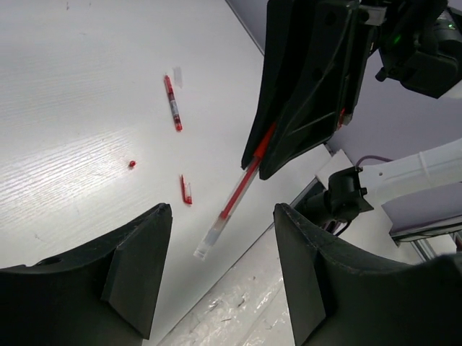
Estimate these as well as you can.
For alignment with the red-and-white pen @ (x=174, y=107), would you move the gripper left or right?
Horizontally, the red-and-white pen @ (x=174, y=107) is offset from the gripper to the left.
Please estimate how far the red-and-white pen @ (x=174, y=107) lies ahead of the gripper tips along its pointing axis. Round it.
Only counting the approach direction, the red-and-white pen @ (x=174, y=107) is forward of the fingertip plane by 34 cm.
